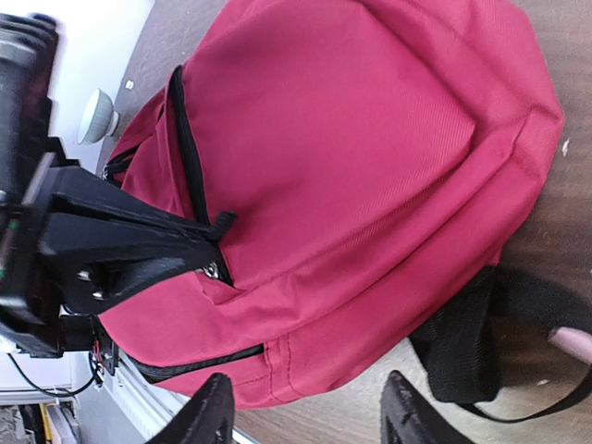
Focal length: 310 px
To bring the black strap at (453, 344) to the black zip at (153, 374), should the robot move it toward the left or the right side of the image?
Left
The black zip at (153, 374) is the target. Which way does the bag at (375, 138) have to move in the image to reach it, right or left?
Left
Taking the black zip at (153, 374) as the reference, is the black strap at (453, 344) farther or closer from the camera's point of view?
Closer
Which way in the image, up or down, should the robot move the bag at (375, 138) to put it at the black strap at (453, 344)?
Down
